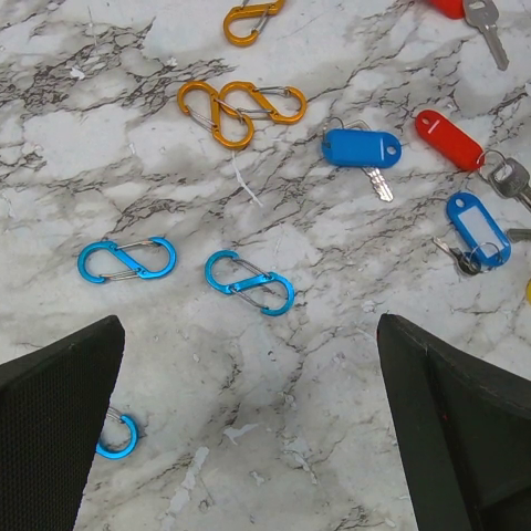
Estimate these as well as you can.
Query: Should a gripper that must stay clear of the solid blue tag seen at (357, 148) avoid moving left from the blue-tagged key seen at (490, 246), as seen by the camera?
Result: yes
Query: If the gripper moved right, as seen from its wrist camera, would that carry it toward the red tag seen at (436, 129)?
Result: yes
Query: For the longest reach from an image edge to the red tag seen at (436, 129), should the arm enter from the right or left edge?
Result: left
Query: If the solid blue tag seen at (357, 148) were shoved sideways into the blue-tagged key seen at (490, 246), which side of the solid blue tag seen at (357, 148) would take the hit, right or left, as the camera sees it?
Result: right
